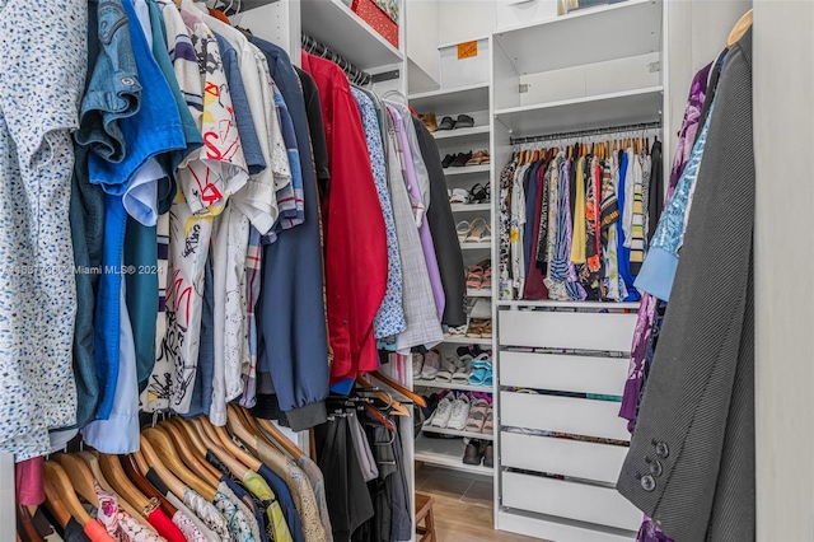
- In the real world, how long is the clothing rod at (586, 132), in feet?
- Based on the photo, the length of the clothing rod at (586, 132) is estimated at 2.3 feet.
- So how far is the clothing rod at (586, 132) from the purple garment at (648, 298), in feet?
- The purple garment at (648, 298) lies at a distance from the clothing rod at (586, 132) of about 5.4 feet.
